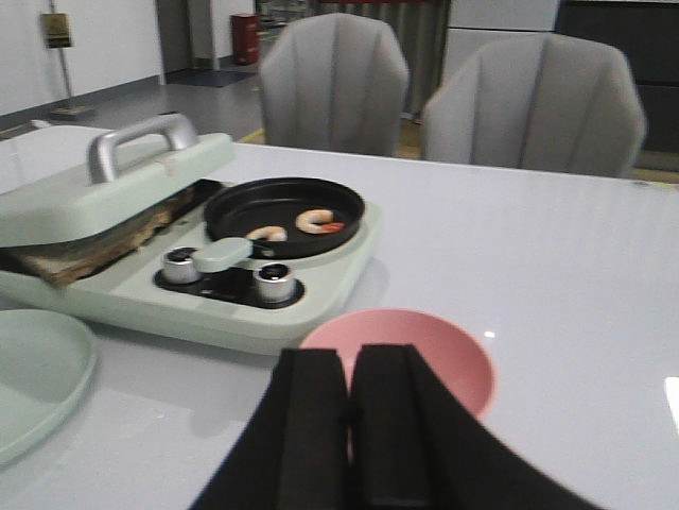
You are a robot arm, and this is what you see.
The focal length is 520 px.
[request] Checking: how far is the point at (674, 375) from my camera right now, in cm?
[reply] It's about 42.8 cm away.
[request] Can you tell how far the point at (395, 406) is from the camera, in cm?
[reply] Roughly 9.2 cm.
[request] Is the point at (524, 355) less than 30 cm out from the lens? Answer yes or no.
[reply] no
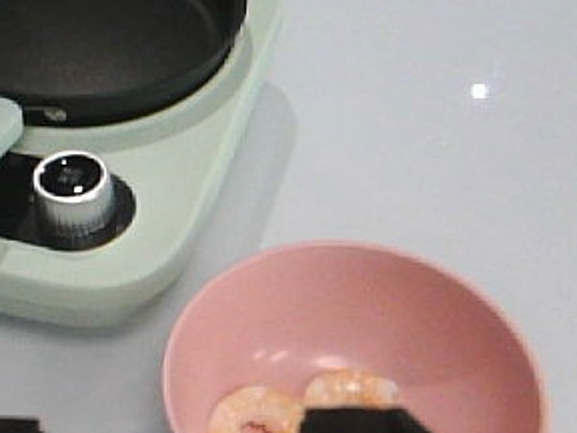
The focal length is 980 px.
[request] Checking: how far is the point at (429, 69) from my camera right now, in cm?
[reply] It's about 58.4 cm away.
[request] Can you tell how far the pink bowl at (457, 357) is from the camera, in cm?
[reply] Roughly 39.2 cm.
[request] Is the shrimp at (235, 423) less than 90 cm out from the lens? Answer yes or no.
[reply] yes
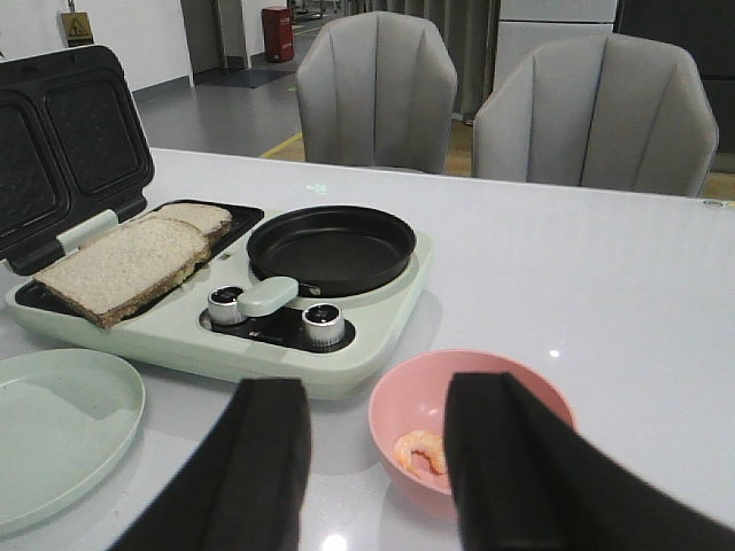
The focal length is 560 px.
[request] Checking: how far is the shrimp at (420, 451) from my camera right now, in cm?
[reply] It's about 39.5 cm away.
[request] Can you tell how far the point at (542, 133) is from the camera, in cm?
[reply] Roughly 127.8 cm.
[request] Is the point at (415, 71) less than 100 cm out from the lens? Answer yes or no.
[reply] no
